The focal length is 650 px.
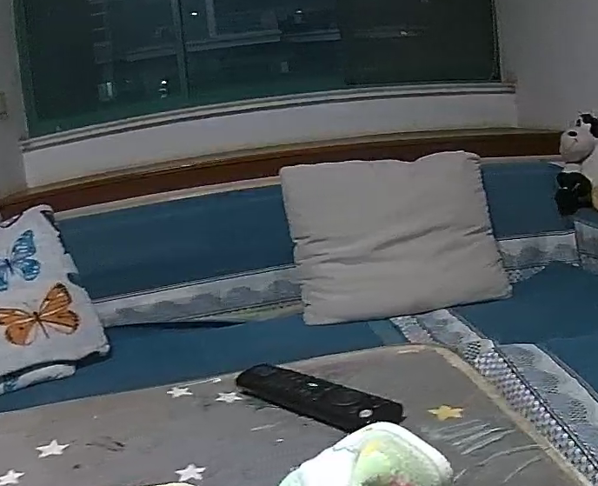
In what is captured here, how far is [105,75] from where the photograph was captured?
8.580 feet

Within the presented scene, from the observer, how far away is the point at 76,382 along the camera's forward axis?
1529mm

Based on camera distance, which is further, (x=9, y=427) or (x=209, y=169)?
(x=209, y=169)

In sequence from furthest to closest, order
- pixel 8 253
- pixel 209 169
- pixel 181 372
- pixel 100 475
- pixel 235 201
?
pixel 209 169 > pixel 235 201 > pixel 8 253 > pixel 181 372 > pixel 100 475

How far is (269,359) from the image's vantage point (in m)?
1.531

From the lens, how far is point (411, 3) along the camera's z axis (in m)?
2.715

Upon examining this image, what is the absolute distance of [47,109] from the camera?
2.602 metres

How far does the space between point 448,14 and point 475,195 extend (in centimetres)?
125.7

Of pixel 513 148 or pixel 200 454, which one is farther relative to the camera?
pixel 513 148

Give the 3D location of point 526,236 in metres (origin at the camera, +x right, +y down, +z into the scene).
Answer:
(0.705, -0.037, 1.950)

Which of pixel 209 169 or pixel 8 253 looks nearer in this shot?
pixel 8 253

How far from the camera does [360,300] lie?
5.713 ft

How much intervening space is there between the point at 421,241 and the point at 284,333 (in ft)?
1.515

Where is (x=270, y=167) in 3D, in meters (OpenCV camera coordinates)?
(-0.096, -0.259, 2.201)

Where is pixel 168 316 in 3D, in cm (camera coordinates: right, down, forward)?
(-38.3, 20.8, 186.5)

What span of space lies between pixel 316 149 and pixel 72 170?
98.2 centimetres

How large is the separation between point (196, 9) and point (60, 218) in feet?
3.866

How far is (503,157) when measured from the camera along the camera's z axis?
2274 mm

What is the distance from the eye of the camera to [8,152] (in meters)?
2.303

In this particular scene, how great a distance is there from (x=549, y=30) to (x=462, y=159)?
85.7cm

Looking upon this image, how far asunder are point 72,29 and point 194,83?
0.592 meters

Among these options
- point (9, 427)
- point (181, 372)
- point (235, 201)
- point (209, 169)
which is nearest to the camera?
point (9, 427)

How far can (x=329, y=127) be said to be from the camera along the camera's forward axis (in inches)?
101.57
